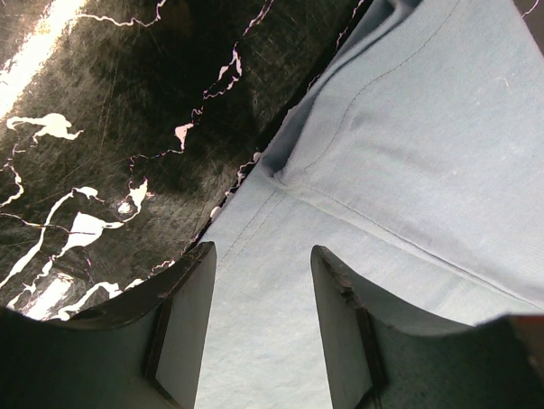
### Which object, the spot at pixel (189,265) or the spot at pixel (527,144), has more distance to the camera? Answer in a sentence.
Given the spot at pixel (189,265) and the spot at pixel (527,144), the farther one from the lens is the spot at pixel (527,144).

### Which object, the spot at pixel (84,150) or the spot at pixel (195,190), has more distance to the camera? Answer in a sentence.
Given the spot at pixel (84,150) and the spot at pixel (195,190), the farther one from the lens is the spot at pixel (195,190).

### Which object, the spot at pixel (456,395) or the spot at pixel (434,171), has more distance to the camera? Answer in a sentence.
Given the spot at pixel (456,395) and the spot at pixel (434,171), the farther one from the lens is the spot at pixel (434,171).

